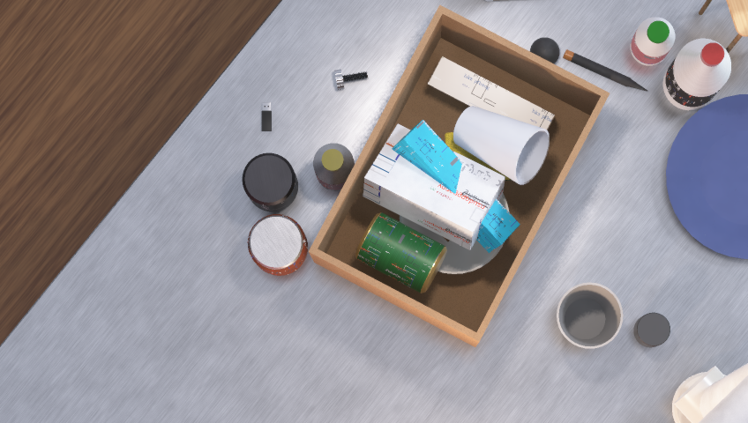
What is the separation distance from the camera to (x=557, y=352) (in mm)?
3788

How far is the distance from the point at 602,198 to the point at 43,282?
109.7 cm

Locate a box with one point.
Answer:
[486, 94]

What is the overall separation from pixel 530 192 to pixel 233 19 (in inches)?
34.29

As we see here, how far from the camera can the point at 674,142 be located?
378.7 cm

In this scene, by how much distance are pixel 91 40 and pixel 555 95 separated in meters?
1.010

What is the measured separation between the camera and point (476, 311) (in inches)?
149.27

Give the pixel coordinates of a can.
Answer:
(270,181)

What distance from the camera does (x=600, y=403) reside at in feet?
12.404

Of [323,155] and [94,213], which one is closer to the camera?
[323,155]

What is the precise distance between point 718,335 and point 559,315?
0.250 metres

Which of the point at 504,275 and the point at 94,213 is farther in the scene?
the point at 94,213

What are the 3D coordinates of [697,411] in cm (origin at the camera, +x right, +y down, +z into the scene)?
(44.4, 27.5, 365.4)

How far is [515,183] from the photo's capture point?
380.6cm

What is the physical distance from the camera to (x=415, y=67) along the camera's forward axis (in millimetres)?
3624

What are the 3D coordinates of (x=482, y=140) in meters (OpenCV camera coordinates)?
(0.147, -0.097, 3.628)

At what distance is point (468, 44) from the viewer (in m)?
3.753

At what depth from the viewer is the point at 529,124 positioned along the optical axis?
11.894 ft

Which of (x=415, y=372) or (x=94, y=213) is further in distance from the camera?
(x=94, y=213)
